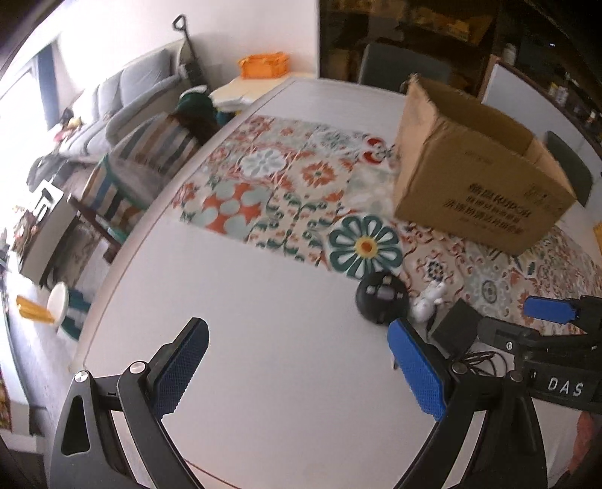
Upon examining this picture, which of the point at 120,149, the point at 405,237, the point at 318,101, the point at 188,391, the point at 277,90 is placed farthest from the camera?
the point at 277,90

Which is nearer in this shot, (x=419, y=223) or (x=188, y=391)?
(x=188, y=391)

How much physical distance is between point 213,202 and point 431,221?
295 millimetres

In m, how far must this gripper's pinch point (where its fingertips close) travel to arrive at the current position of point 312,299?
0.106

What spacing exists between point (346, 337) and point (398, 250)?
0.121 metres

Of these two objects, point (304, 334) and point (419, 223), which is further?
point (419, 223)

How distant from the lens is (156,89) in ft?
3.763

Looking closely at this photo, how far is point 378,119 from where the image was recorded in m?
0.409

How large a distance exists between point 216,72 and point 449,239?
2.035 m

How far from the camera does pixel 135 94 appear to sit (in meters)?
1.321

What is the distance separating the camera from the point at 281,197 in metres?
0.302

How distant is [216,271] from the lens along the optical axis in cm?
25.4

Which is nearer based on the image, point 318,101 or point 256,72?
point 318,101

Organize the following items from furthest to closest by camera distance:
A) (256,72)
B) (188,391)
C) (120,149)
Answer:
(256,72), (120,149), (188,391)

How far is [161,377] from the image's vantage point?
0.202 feet

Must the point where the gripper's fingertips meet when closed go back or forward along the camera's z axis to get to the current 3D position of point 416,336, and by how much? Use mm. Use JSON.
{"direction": "back", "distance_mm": 43}

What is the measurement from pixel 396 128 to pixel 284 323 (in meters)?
0.426

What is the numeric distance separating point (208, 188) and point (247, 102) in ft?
3.280

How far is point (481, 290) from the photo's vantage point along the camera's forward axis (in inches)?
8.86

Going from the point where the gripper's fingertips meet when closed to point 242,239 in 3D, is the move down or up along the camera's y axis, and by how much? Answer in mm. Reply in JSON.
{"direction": "up", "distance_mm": 54}

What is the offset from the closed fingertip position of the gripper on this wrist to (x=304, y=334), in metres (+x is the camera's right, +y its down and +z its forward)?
(0.006, 0.042, 0.087)

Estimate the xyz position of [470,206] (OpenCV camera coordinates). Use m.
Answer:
(0.198, -0.057, 0.209)

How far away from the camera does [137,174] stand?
32.9cm

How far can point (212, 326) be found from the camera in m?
0.223

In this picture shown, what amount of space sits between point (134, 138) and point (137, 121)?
4.592 feet

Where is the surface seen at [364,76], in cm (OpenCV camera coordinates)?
(25.7, -70.4, 68.0)

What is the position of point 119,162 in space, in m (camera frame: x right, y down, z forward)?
(-0.326, -0.170, 0.302)
